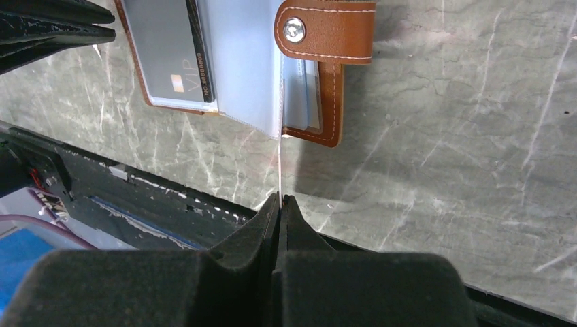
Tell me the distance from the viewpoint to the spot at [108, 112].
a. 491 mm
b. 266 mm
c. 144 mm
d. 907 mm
b

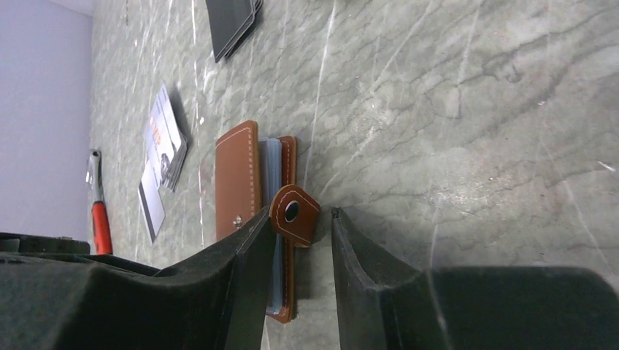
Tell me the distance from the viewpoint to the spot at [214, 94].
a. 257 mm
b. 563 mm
a

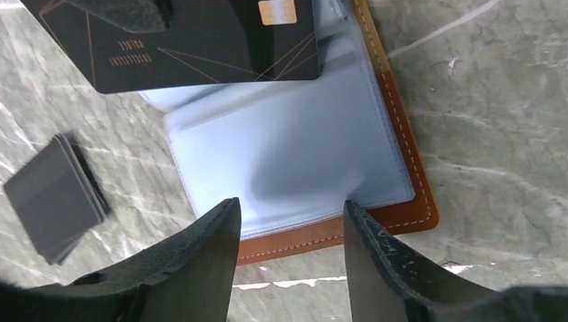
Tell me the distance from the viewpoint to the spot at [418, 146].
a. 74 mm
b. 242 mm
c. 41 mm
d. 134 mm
d

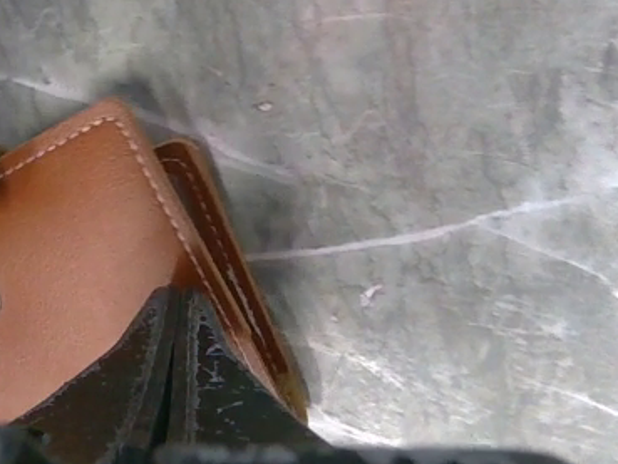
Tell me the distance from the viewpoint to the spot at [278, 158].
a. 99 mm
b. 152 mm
b

